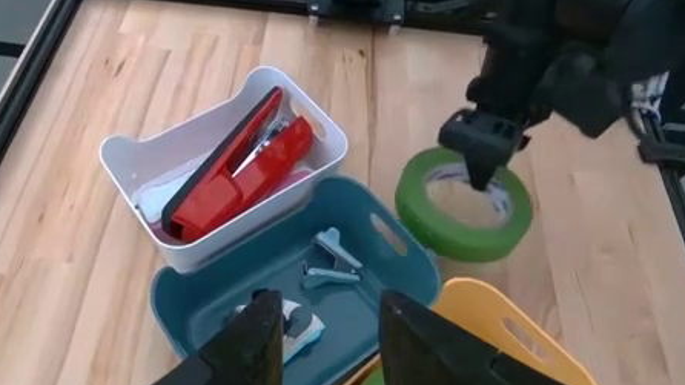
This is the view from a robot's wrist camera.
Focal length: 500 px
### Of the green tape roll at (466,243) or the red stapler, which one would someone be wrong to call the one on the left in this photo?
the green tape roll

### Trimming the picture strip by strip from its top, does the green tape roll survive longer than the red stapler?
yes

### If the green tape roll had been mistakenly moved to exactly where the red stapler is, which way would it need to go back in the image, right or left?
right

